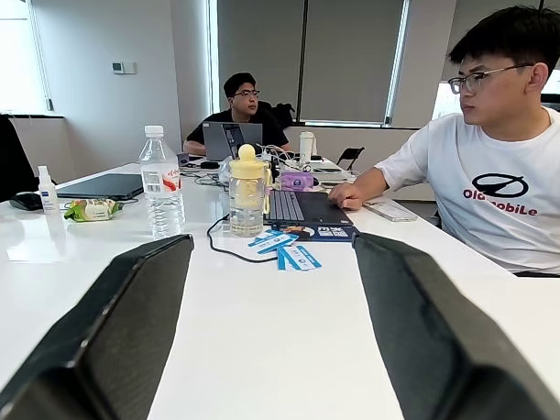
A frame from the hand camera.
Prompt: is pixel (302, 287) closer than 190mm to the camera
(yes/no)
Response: No

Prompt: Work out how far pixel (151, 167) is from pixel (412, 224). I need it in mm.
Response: Approximately 663mm

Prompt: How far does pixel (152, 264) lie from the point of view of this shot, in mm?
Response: Approximately 72mm

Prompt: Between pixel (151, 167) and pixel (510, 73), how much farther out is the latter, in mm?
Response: Approximately 95mm

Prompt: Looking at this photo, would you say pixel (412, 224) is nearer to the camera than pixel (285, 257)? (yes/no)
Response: No

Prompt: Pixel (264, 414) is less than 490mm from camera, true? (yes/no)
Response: Yes

